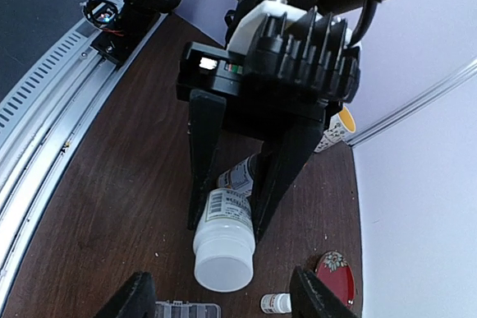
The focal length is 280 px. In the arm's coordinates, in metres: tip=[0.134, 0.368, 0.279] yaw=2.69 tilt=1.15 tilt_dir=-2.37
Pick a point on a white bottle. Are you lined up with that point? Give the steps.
White bottle: at (224, 245)
Where the gripper would land if it went straight down: (87, 289)
Gap right in the image ≈ 0.014 m
Gap up in the image ≈ 0.021 m
Image right, in the arm's axes = (cos(yaw), sin(yaw)) = (cos(2.69), sin(2.69)) = (-0.900, 0.436)
Image up, in the arm's axes = (-sin(yaw), cos(yaw)) = (-0.436, -0.900)
Move = gap right × image right + gap up × image up = 0.014 × (-0.900, 0.436) + 0.021 × (-0.436, -0.900) = (-0.022, -0.013) m
Goal = tip + move = (0.134, 0.368) + (-0.022, -0.013) = (0.112, 0.355) m
Length of the move = √((-0.022)² + (-0.013)²) = 0.026 m
Lined up (within 0.02 m)? 0.026 ≥ 0.02, so no
